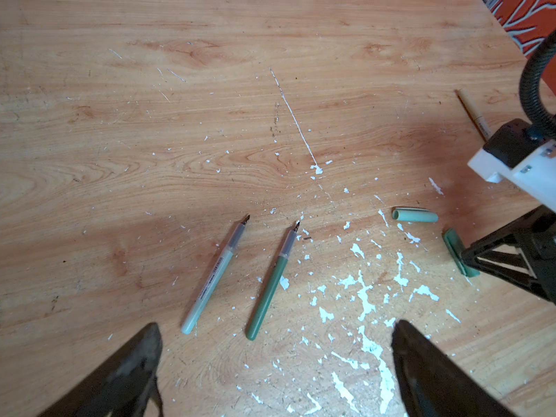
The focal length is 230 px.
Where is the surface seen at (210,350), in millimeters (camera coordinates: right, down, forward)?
(-64, 124, 224)

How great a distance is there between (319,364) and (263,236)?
0.131 metres

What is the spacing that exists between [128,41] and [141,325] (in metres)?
0.358

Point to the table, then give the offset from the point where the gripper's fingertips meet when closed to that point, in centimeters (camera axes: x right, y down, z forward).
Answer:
(79, 144), offset (-22.8, -11.7, 16.9)

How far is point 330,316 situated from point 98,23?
0.488m

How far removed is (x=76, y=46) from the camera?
31.0cm

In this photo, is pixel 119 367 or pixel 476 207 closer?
pixel 119 367

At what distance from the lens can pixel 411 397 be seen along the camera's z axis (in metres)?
0.086

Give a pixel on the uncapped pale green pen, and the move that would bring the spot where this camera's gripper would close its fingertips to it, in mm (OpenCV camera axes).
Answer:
[211, 278], offset (-63, 17, 138)

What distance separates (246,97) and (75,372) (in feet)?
1.090

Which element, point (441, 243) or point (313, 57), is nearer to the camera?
point (441, 243)

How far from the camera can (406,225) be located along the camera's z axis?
0.306 metres

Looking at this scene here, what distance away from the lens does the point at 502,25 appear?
1.913 feet

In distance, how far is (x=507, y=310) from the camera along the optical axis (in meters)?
0.290

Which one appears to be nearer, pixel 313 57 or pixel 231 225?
pixel 231 225

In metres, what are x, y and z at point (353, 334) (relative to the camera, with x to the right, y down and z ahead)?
(0.079, 0.122, 0.250)

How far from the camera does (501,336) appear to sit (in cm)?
27.8

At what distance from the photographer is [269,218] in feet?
0.908

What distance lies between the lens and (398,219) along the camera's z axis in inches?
11.77
